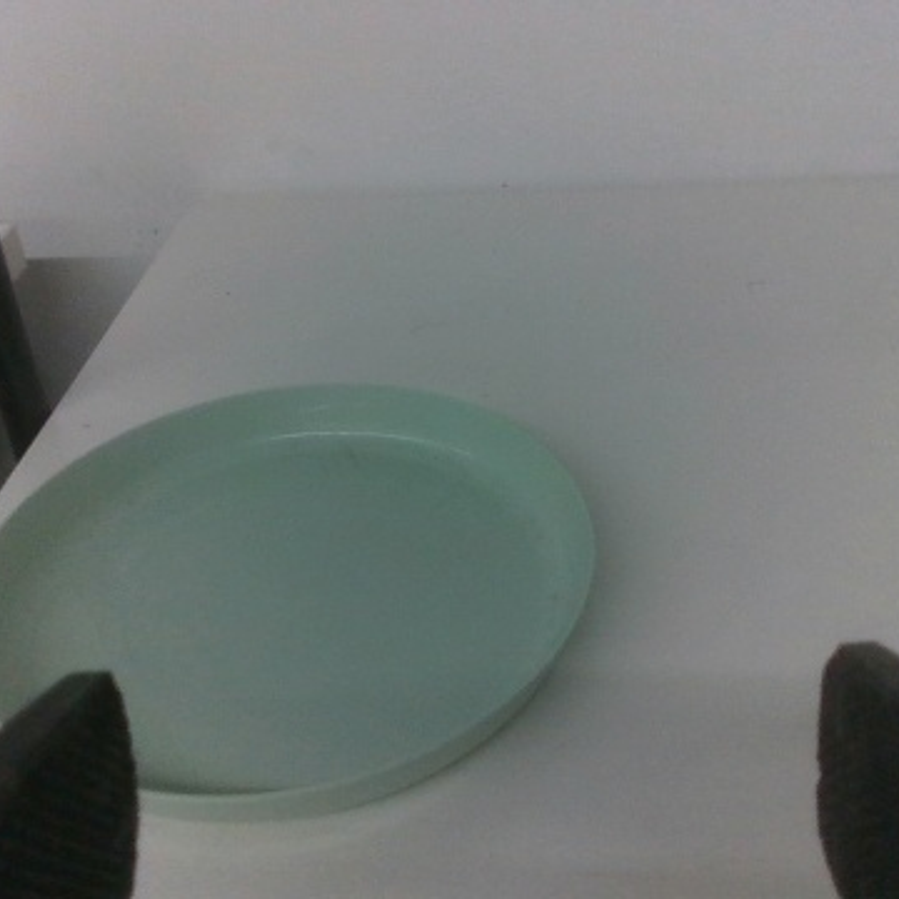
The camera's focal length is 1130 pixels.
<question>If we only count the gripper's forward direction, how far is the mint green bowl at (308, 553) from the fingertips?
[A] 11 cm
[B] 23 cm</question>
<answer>B</answer>
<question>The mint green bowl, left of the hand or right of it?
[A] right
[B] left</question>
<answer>B</answer>
